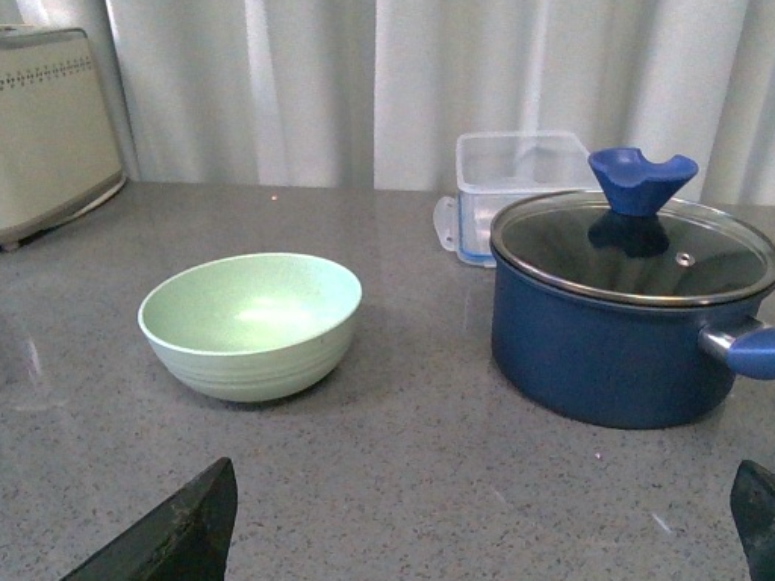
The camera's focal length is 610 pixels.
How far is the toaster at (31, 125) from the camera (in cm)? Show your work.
Real size ≈ 19.6 cm
Endpoints: (31, 27), (31, 233)
Apparent size = 233 − 27 = 206 px
Depth = focal length × real size / apparent size = 610 × 19.6 / 206 = 58.0 cm
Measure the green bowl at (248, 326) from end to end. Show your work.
Real size ≈ 11.9 cm
Endpoints: (141, 327), (353, 327)
Apparent size = 353 − 141 = 212 px
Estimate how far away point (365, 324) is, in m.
0.44
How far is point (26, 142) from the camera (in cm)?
55.8
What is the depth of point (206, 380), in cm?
33.1
